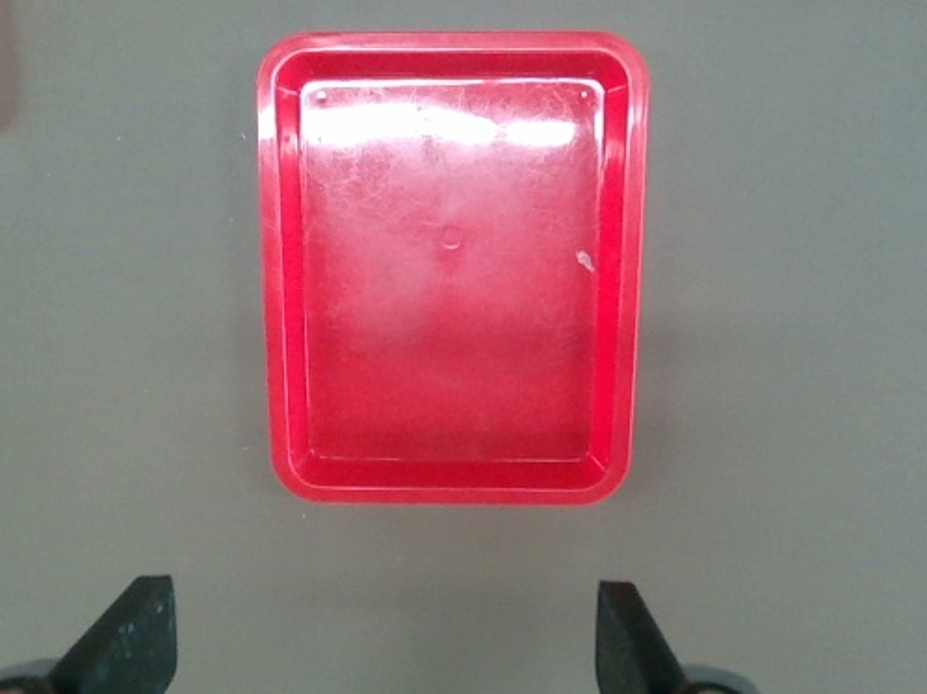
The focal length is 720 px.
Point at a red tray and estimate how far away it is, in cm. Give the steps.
Pixel: (450, 177)
Endpoints: (453, 34), (453, 501)
Apparent size = 501 - 34 = 467 px
True size ≈ 33.0 cm
Distance from the camera = focal length * true size / apparent size = 720 * 33.0 / 467 = 50.9 cm
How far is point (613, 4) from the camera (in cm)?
49.7
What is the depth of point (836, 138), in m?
0.51
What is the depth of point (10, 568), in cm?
58.9
